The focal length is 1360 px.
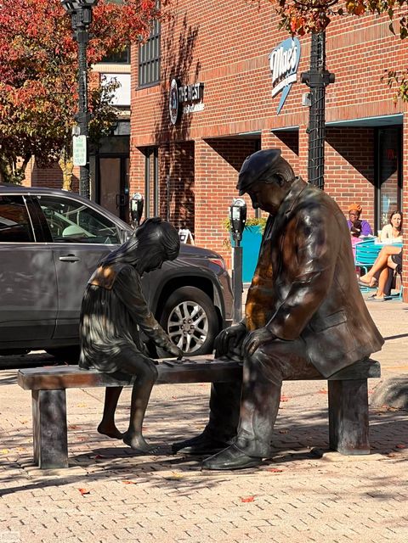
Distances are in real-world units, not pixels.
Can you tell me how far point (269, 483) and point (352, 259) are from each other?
56.5 inches

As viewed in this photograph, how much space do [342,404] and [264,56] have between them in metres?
17.5

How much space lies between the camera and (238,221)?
15.1 m

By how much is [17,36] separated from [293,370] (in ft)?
74.2

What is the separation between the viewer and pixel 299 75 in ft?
74.5

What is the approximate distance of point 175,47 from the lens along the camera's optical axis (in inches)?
1200

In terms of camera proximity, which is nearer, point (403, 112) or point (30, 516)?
point (30, 516)

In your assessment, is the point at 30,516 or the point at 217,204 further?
the point at 217,204

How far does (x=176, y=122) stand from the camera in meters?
30.3

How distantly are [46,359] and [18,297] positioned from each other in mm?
1472

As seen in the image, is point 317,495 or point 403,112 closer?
point 317,495

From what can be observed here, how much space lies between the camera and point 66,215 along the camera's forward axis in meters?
12.7

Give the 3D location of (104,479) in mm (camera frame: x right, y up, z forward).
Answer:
(-556, -1172, 7625)

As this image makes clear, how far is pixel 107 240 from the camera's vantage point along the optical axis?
41.9 ft

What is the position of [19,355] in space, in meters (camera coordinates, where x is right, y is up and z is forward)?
(-1.88, -0.86, 13.84)

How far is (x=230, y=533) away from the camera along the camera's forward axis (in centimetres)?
637

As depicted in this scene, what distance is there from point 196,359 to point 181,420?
1.22 m

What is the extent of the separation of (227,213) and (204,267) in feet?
48.7

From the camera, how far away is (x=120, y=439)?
8.43 m

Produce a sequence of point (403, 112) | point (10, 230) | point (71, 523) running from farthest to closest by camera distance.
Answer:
point (403, 112), point (10, 230), point (71, 523)

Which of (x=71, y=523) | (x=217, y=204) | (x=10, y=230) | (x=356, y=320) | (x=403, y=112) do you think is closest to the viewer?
(x=71, y=523)

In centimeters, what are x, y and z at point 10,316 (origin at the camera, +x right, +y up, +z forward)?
(-173, -41, 1218)

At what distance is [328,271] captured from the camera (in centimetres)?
770
